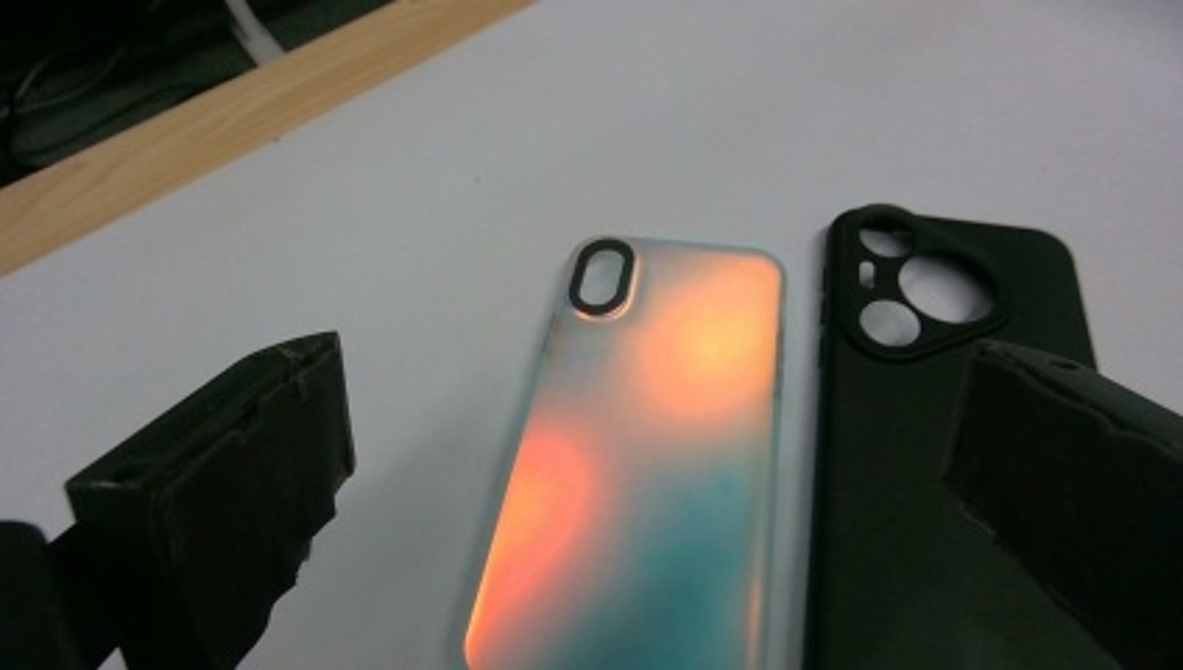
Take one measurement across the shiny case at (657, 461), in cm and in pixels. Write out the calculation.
Actual size ≈ 7.6 cm
Edge pixels: (513, 450), (774, 471)
Size in the image = √((774 − 513)² + (471 − 450)²) = 262 px
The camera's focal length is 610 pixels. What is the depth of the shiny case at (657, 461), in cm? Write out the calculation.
Depth = focal length × actual size / size in the image = 610 × 7.6 / 262 = 17.7 cm
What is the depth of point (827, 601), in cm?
14.8
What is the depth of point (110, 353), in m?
0.215
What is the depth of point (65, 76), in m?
1.390
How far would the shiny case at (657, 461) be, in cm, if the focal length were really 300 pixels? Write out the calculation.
Depth = focal length × actual size / size in the image = 300 × 7.6 / 262 = 8.7 cm
